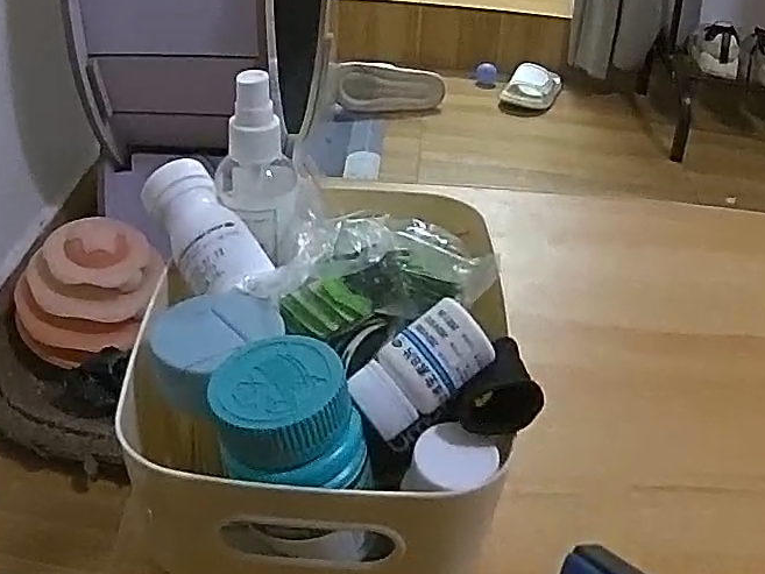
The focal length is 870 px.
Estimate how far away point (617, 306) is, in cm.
46.8
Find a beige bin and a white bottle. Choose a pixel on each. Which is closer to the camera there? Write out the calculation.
Beige bin: pixel (192, 511), depth ~ 28.9 cm
White bottle: pixel (257, 179), depth ~ 38.5 cm
Compare the depths: 28.9 < 38.5
Closer: beige bin
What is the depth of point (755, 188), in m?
1.69
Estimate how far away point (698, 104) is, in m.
2.02
